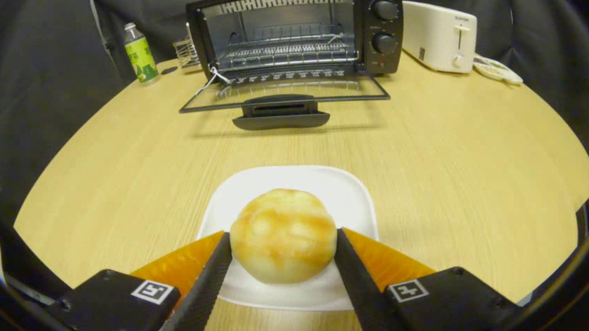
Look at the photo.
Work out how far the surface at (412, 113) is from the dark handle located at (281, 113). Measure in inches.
6.6 inches
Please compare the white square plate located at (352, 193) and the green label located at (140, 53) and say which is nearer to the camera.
The white square plate
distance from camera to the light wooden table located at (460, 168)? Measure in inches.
7.5 inches
